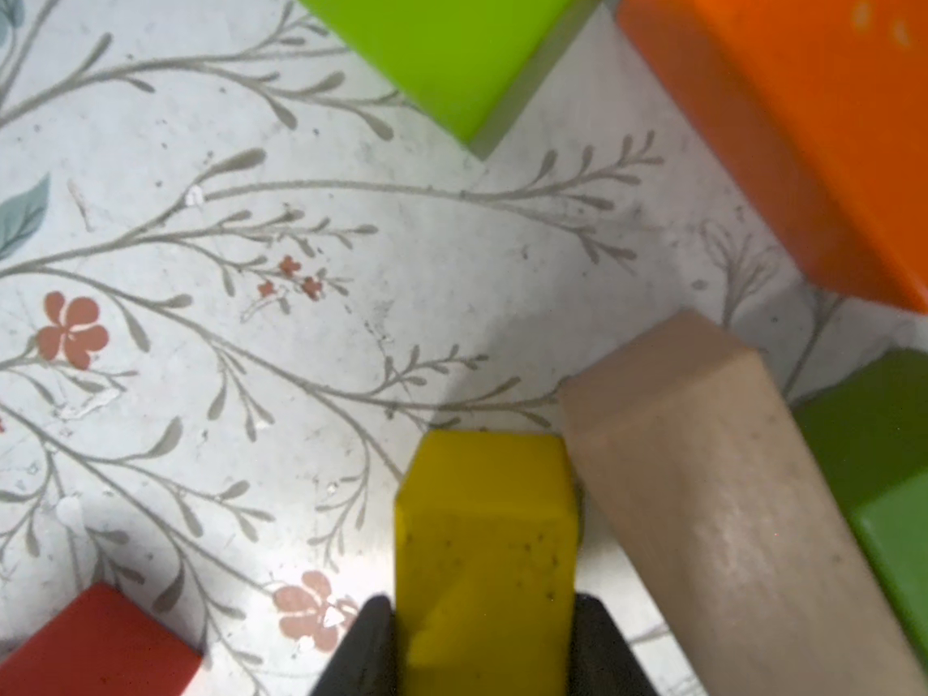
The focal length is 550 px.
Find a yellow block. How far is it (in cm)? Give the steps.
Location: (488, 499)
Endpoints: (397, 622), (570, 622)
Span in the image = 570 − 397 = 173 px
Actual span ≈ 2.6 cm
Distance = focal length × actual span ÷ span in the image = 550 × 2.6 ÷ 173 = 8.3 cm
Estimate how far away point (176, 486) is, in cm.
11.8
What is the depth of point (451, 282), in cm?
10.6
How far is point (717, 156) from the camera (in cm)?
9.7
